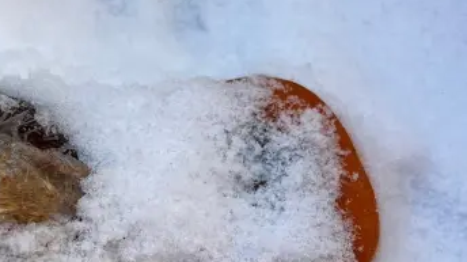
Find the distance between the orange persimmon and the camera.
Answer: 0.386 m
